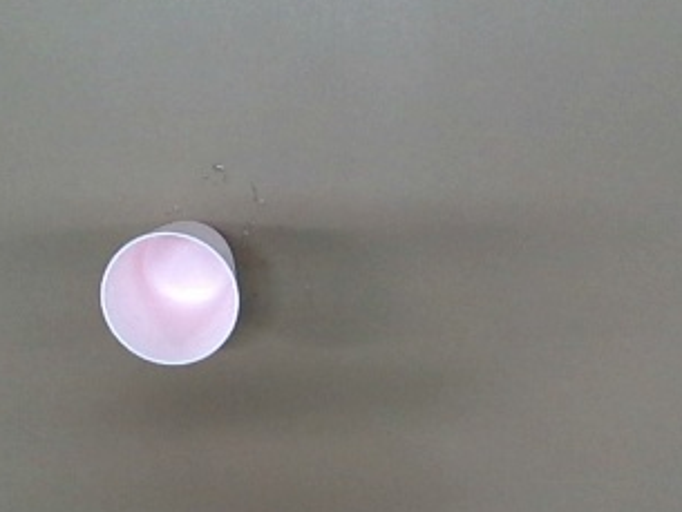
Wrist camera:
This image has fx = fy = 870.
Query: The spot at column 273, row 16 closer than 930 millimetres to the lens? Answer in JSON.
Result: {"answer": true}
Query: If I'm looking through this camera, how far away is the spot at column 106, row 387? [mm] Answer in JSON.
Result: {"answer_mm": 573}
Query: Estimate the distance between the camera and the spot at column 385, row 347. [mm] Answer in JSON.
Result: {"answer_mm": 575}
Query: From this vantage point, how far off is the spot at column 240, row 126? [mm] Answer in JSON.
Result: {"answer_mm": 537}
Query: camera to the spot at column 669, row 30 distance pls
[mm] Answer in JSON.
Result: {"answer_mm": 534}
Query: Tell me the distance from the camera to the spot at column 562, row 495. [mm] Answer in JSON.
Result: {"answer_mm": 608}
